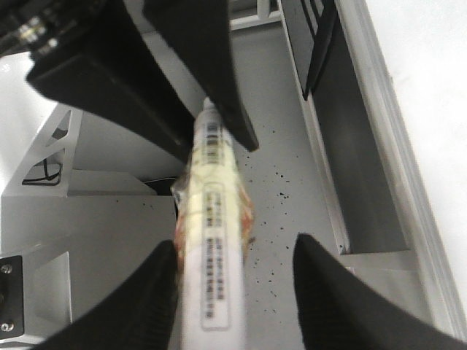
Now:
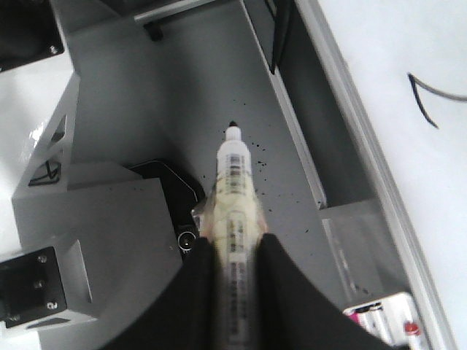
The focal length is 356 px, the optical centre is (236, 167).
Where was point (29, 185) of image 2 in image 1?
[23, 184]
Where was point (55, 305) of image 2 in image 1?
[10, 327]
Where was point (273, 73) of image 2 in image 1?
[306, 99]
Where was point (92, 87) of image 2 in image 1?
hidden
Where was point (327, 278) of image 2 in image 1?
hidden
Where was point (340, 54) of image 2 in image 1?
[384, 67]
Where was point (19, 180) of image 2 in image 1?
[11, 176]
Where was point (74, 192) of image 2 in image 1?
[75, 198]
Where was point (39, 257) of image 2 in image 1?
[3, 267]
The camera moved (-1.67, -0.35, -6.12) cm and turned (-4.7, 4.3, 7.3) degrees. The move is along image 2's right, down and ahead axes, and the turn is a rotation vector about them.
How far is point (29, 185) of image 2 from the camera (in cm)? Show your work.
In image 1: (23, 184)
Lens distortion: small
Corrected for the turn = (23, 184) rotated by (4.7, -4.3, -7.3) degrees = (-12, 185)
Disparity in x = -12 − 29 = -41 px
Pixels from centre = -12 − 236 = -248 px
Depth = (focal length × move right − pixels from centre × move ahead) / disparity = (356 × (-1.67) − (-248) × (-6.12)) / (-41) = (-594.52 − 1517.76) / (-41) = -2112.28 / (-41) = 51.5 cm
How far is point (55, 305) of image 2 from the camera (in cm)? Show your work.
In image 1: (10, 327)
Lens distortion: small
Corrected for the turn = (10, 327) rotated by (4.7, -4.3, -7.3) degrees = (1, 329)
Disparity in x = 1 − 55 = -54 px
Pixels from centre = 1 − 236 = -235 px
Depth = (focal length × move right − pixels from centre × move ahead) / disparity = (356 × (-1.67) − (-235) × (-6.12)) / (-54) = (-594.52 − 1438.2) / (-54) = -2032.72 / (-54) = 37.6 cm
